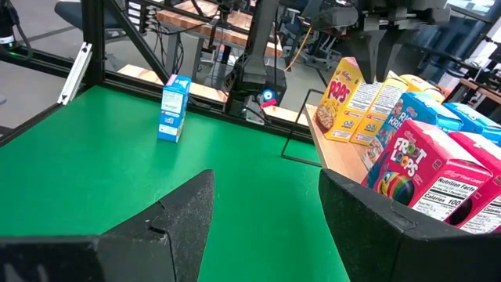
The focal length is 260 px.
Operator: Exceeds 0.07 m in width: the blue cereal box seen at (176, 89)? True or false?
Robot: false
Operator: So how far is the blue cereal box seen at (176, 89) from the red box seen at (477, 216)?
Robot: Best guess: 0.456 m.
Operator: The blue cereal box seen at (176, 89) — real length?
Robot: Roughly 0.132 m.
